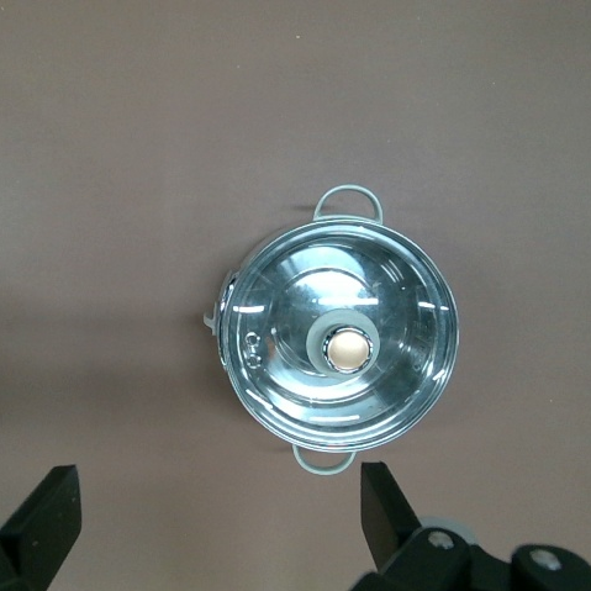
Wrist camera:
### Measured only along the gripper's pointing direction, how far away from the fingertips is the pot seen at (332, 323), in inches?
11.2 in

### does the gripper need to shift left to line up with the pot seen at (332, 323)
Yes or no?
No

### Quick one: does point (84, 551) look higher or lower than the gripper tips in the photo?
Lower

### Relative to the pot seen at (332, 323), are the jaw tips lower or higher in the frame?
Lower

